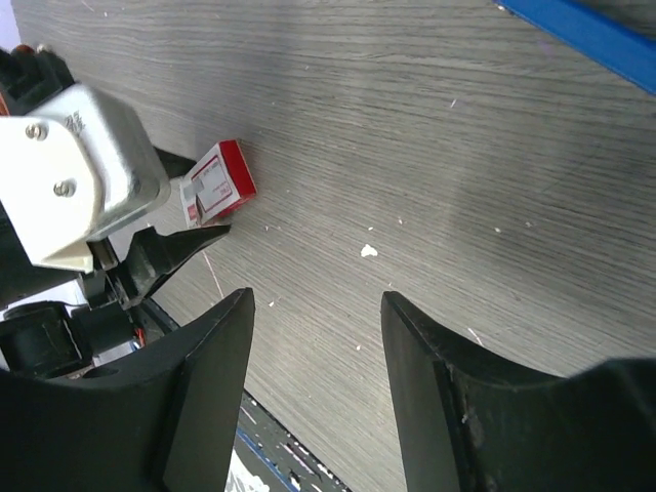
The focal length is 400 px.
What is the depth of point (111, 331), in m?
0.477
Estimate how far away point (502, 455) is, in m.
0.056
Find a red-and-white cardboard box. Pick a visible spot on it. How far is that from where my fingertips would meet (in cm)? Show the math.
Where the fingertips would meet: at (316, 299), depth ≈ 14.9 cm
Red-and-white cardboard box: at (217, 185), depth ≈ 26.1 cm
Ahead = object depth - fingertip depth = 26.1 - 14.9 = 11.2 cm
Right of the fingertips ≈ -6.6 cm
Down from the fingertips ≈ -6.0 cm
Distance = √(ahead² + right² + down²) = √(11.2² + (-6.6)² + (-6.0)²) = 14.3 cm
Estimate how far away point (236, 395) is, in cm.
11.8
